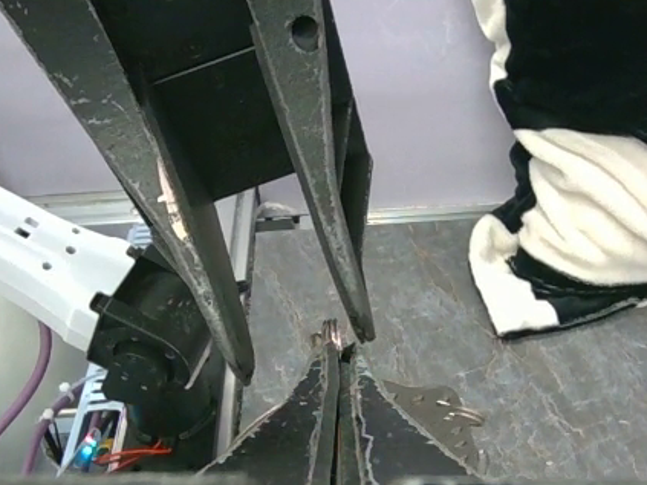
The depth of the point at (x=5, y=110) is 69.9 centimetres.
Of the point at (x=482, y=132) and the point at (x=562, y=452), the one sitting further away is the point at (x=482, y=132).
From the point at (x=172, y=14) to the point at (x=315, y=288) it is 45.2 centimetres.
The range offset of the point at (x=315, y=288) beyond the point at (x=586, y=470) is 16.4 centimetres.
